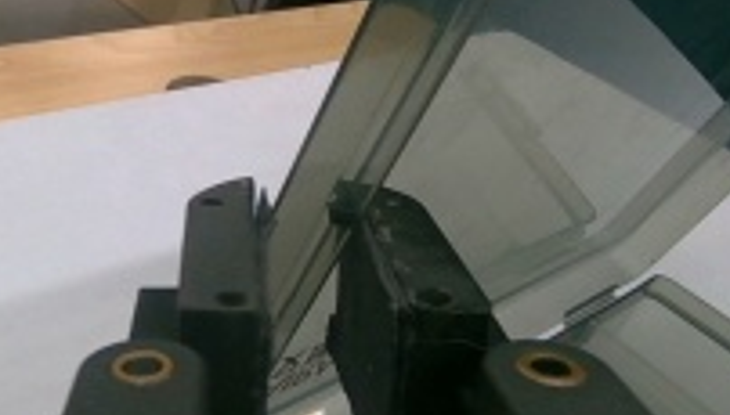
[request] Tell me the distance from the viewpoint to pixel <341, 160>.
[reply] 10.1 cm
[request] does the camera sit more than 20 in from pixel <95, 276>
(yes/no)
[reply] no
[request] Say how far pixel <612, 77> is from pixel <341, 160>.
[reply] 9.9 cm
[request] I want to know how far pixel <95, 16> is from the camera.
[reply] 199.5 cm
